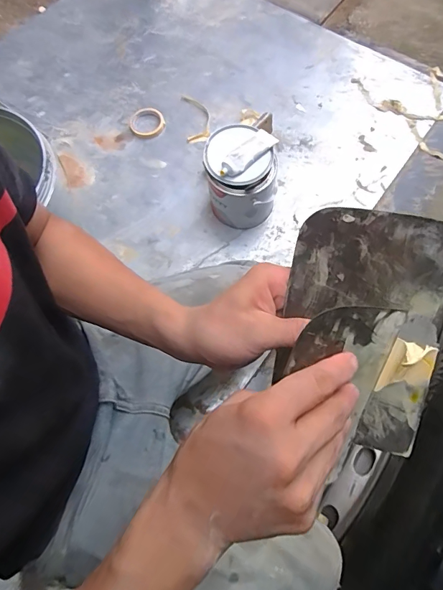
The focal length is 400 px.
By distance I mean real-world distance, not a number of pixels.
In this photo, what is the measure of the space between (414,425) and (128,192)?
858 millimetres

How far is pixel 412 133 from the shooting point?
3.314ft

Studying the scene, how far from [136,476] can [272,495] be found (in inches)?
13.36

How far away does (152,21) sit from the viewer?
113.8cm

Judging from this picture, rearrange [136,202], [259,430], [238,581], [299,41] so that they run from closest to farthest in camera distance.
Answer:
[259,430] < [238,581] < [136,202] < [299,41]

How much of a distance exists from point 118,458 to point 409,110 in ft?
3.491

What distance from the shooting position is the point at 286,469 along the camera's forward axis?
0.228 m

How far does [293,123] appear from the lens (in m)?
1.024

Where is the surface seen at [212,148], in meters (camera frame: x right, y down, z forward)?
(-0.018, -0.313, 0.823)

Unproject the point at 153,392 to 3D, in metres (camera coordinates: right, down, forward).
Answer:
(-0.094, 0.133, 0.574)

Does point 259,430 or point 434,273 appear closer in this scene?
point 259,430

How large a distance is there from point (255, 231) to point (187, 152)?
0.281 meters

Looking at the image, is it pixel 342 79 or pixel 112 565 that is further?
pixel 342 79

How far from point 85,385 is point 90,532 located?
164 mm

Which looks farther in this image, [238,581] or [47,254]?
[238,581]

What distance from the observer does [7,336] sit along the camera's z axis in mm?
313

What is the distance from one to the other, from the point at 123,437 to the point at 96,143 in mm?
794

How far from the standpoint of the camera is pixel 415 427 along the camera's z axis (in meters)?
0.324

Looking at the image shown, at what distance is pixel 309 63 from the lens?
1.076m

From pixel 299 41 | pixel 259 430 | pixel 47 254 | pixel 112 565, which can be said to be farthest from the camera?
pixel 299 41

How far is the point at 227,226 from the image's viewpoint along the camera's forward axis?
0.968 meters

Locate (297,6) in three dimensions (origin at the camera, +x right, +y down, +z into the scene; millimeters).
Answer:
(232, -878, 1132)

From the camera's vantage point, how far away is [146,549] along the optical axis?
10.15 inches
